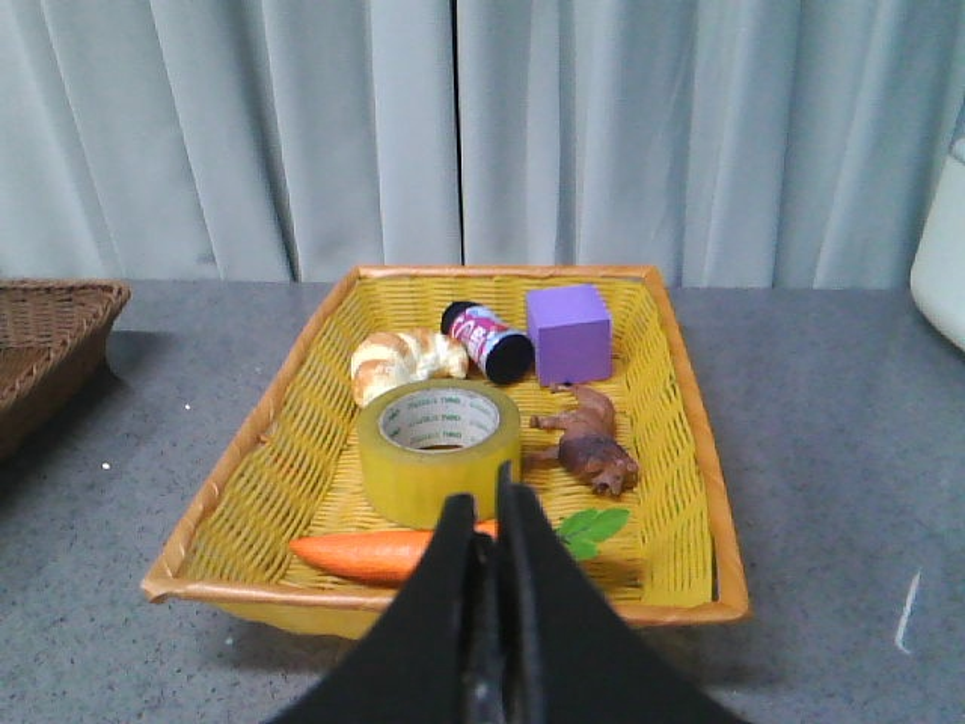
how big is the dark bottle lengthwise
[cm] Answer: ~9.0 cm
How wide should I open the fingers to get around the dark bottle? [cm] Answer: ~3.8 cm
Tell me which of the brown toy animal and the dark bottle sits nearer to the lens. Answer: the brown toy animal
